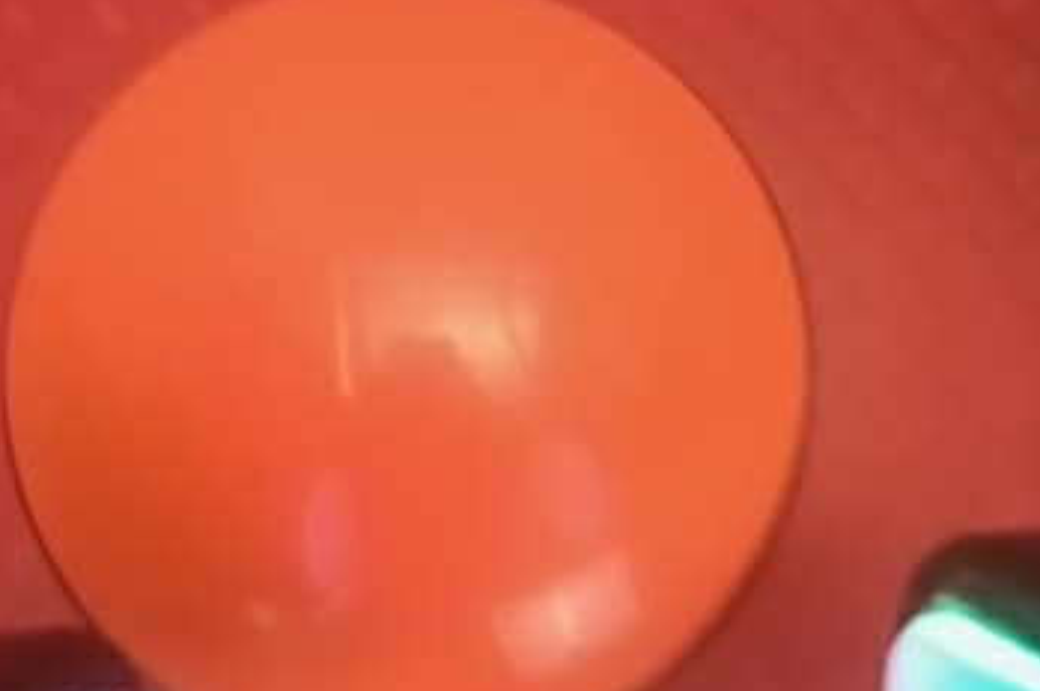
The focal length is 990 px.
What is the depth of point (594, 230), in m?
0.09
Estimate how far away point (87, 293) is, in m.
0.08
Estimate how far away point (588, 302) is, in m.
0.09
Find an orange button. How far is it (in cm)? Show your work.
Pixel: (409, 352)
Opposite edges: (7, 370), (806, 370)
Span in the image = 806 - 7 = 799 px
Physical span ≈ 7.0 cm
Distance from the camera = focal length · physical span / span in the image = 990 · 7.0 / 799 = 8.7 cm
